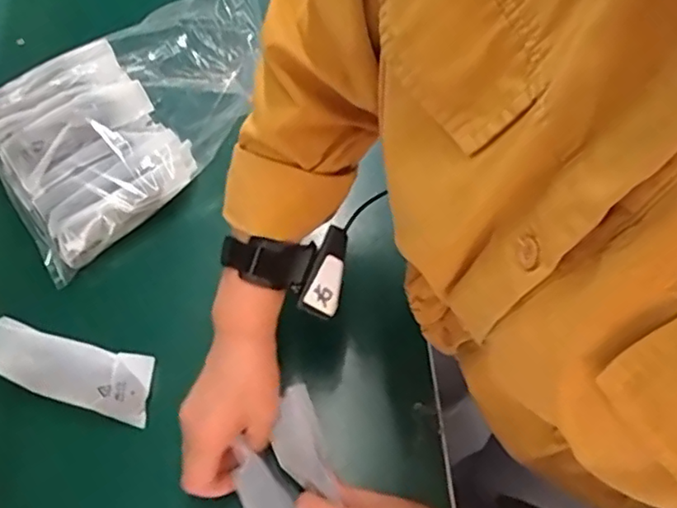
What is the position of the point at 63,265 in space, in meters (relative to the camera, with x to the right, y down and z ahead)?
(-0.261, 0.011, 0.570)

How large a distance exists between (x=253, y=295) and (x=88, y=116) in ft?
0.966

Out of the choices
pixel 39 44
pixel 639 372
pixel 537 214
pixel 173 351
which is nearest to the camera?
pixel 639 372

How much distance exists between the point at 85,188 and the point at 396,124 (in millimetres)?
395

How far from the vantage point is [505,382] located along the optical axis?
11.50 inches

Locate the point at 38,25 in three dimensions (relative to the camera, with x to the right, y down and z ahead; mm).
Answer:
(-533, -405, 1067)

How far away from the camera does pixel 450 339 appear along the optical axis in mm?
477

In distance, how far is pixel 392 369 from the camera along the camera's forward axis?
21.31 inches

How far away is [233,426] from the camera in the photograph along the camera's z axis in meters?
0.455

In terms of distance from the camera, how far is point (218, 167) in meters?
0.626

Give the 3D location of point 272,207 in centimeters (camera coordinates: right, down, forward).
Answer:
(-4.7, -3.3, 43.3)

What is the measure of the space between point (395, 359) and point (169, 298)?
0.888 feet

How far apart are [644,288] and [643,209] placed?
0.087 feet

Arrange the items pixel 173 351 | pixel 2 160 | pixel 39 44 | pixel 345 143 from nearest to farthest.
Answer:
pixel 345 143 → pixel 2 160 → pixel 173 351 → pixel 39 44

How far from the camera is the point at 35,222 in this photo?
24.68 inches

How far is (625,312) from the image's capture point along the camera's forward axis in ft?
0.704

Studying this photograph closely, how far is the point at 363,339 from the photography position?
55.0cm

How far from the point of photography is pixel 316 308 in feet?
1.531

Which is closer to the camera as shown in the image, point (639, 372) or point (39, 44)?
point (639, 372)

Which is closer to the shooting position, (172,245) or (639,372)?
(639,372)

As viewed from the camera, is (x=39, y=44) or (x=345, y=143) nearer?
(x=345, y=143)

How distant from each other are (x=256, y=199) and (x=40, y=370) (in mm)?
259

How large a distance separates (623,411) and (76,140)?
1.822 feet
